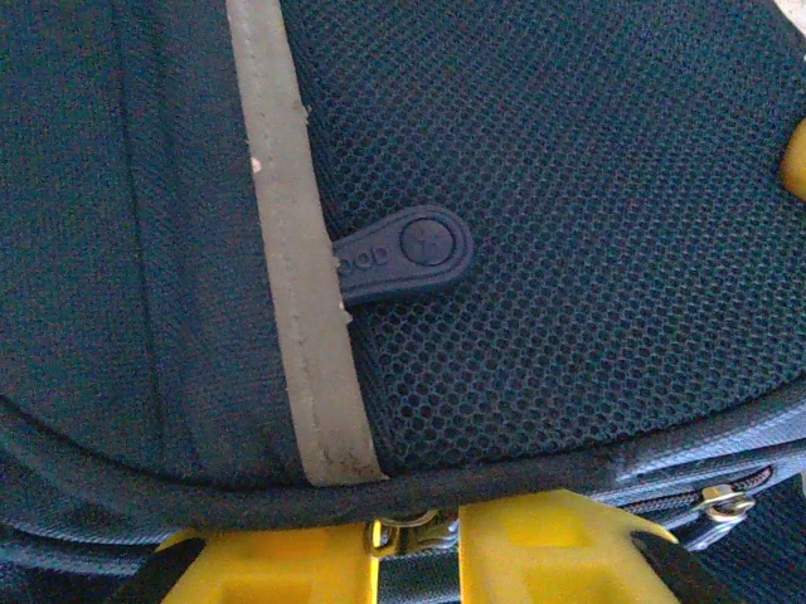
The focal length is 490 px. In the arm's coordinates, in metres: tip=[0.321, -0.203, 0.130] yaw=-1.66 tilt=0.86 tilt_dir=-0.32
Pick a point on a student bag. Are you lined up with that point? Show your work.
Student bag: at (578, 151)
Where the gripper would land if it went straight down: (416, 482)
Offset right in the image ≈ 0.035 m
Offset up in the image ≈ 0.069 m
Image right, in the arm's axes = (cos(yaw), sin(yaw)) = (cos(-1.66), sin(-1.66)) = (-0.089, -0.996)
Image up, in the arm's axes = (-sin(yaw), cos(yaw)) = (0.996, -0.089)
Move = offset right * image right + offset up * image up = 0.035 * (-0.089, -0.996) + 0.069 * (0.996, -0.089) = (0.066, -0.041) m
New position = tip + move = (0.321, -0.203) + (0.066, -0.041) = (0.387, -0.244) m
Length of the move = sqrt(0.066^2 + (-0.041)^2) = 0.078 m
Lined up (within 0.02 m)? 0.078 >= 0.02, so no
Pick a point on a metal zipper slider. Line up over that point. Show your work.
Metal zipper slider: at (398, 535)
Where the gripper would land if it went straight down: (416, 482)
Offset right in the image ≈ -0.004 m
Offset up in the image ≈ -0.009 m
Image right, in the arm's axes = (cos(yaw), sin(yaw)) = (cos(-1.66), sin(-1.66)) = (-0.089, -0.996)
Image up, in the arm's axes = (-sin(yaw), cos(yaw)) = (0.996, -0.089)
Move = offset right * image right + offset up * image up = -0.004 * (-0.089, -0.996) + (-0.009) * (0.996, -0.089) = (-0.009, 0.005) m
New position = tip + move = (0.321, -0.203) + (-0.009, 0.005) = (0.312, -0.198) m
Length of the move = sqrt((-0.009)^2 + 0.005^2) = 0.010 m
Lined up already (within 0.02 m)? 0.010 < 0.02, so yes
